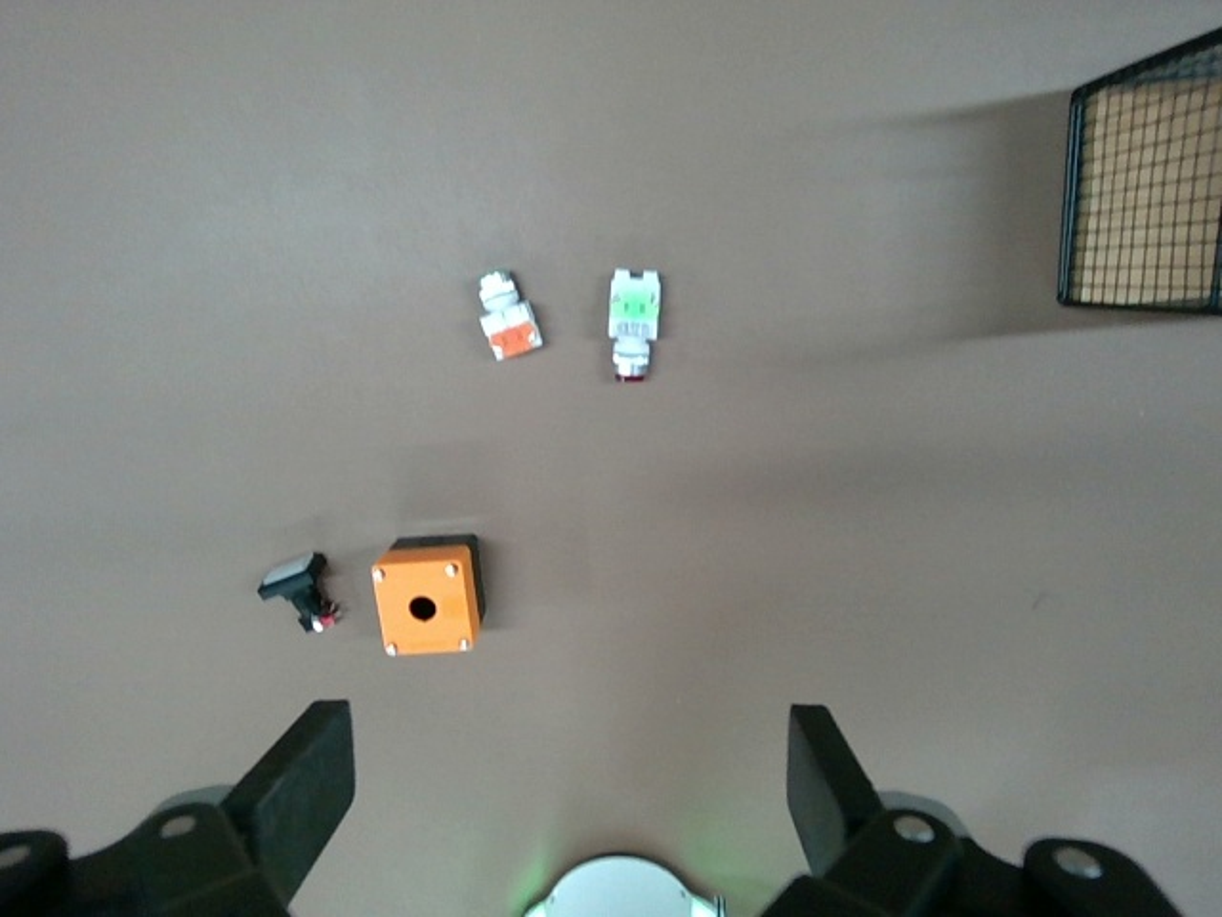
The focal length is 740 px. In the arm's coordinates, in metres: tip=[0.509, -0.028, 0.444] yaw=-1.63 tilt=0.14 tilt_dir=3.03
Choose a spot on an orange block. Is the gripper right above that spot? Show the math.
Orange block: pixel (426, 581)
Going straight down, the gripper lands at: (608, 420)
Offset right in the image ≈ -0.142 m
Offset up in the image ≈ -0.116 m
Image right, in the arm's axes = (cos(yaw), sin(yaw)) = (cos(-1.63), sin(-1.63)) = (-0.059, -0.998)
Image up, in the arm's axes = (-sin(yaw), cos(yaw)) = (0.998, -0.059)
Move = offset right × image right + offset up × image up = -0.142 × (-0.059, -0.998) + (-0.116) × (0.998, -0.059) = (-0.107, 0.149) m
Target = tip + move = (0.509, -0.028) + (-0.107, 0.149) = (0.402, 0.121) m
Length of the move = √((-0.107)² + 0.149²) = 0.183 m
Lined up (within 0.02 m)? 0.183 ≥ 0.02, so no
